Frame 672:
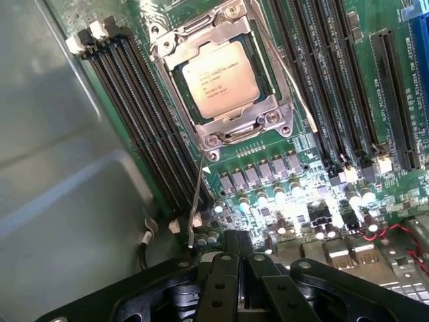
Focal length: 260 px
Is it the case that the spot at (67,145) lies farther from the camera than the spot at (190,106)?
No.

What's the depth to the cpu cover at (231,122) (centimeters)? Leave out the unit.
17.9

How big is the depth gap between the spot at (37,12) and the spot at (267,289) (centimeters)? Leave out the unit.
8.9

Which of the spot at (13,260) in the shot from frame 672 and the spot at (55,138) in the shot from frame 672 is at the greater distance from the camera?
spot at (55,138) in the shot from frame 672

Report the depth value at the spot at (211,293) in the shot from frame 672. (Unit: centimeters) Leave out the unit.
8.2

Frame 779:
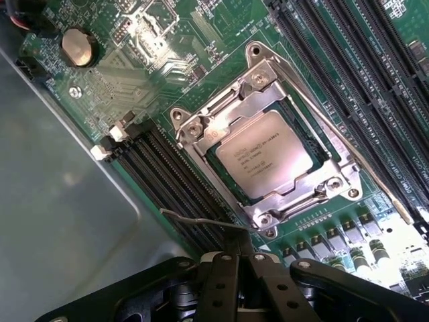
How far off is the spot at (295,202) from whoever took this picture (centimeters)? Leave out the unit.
15.2

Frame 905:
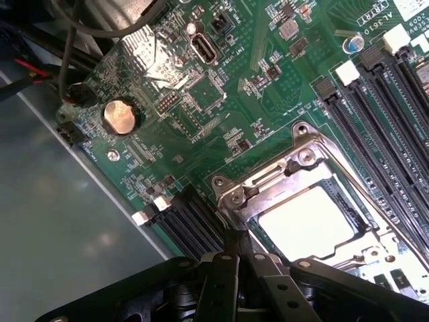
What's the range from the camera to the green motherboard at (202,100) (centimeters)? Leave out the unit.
14.3

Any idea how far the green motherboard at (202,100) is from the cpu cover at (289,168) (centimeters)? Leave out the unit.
6.0

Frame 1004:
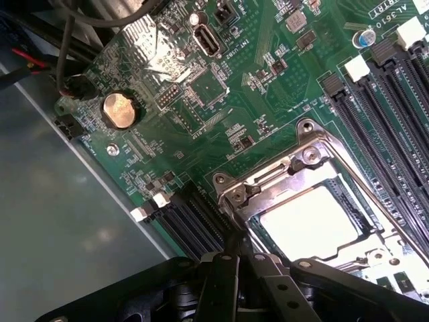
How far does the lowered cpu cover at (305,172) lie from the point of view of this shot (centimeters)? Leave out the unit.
13.3

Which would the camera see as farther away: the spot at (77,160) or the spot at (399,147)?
spot at (77,160)

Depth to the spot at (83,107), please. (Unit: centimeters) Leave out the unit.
15.8

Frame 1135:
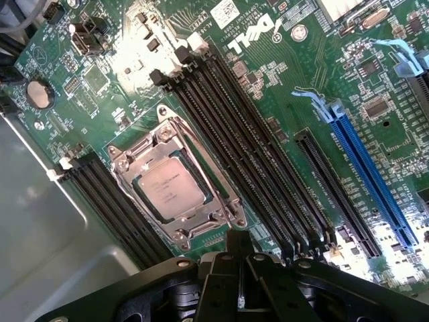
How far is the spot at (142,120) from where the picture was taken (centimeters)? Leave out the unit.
18.2

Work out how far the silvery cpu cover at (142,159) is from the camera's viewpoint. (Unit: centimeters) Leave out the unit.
18.5

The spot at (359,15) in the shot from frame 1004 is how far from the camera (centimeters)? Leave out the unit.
10.9

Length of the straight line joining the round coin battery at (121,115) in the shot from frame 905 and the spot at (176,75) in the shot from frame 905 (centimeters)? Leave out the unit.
3.9

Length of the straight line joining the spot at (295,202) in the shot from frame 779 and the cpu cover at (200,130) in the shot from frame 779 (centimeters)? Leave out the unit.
6.8

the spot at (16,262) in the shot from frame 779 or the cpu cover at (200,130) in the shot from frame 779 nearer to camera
spot at (16,262) in the shot from frame 779

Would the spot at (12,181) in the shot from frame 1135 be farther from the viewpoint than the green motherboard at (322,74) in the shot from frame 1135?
Yes.

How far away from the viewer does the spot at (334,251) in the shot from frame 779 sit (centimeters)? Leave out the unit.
16.2

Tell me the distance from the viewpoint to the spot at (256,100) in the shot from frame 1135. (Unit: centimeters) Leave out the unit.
15.5

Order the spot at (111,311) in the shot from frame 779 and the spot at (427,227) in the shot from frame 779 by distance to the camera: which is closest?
spot at (111,311) in the shot from frame 779

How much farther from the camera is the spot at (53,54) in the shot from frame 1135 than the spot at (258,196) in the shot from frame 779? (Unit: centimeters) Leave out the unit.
3.0

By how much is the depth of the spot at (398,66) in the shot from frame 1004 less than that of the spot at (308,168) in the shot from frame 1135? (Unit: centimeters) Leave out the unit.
5.9

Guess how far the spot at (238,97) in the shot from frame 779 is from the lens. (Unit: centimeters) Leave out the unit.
13.7

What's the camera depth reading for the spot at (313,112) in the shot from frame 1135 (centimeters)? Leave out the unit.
14.8

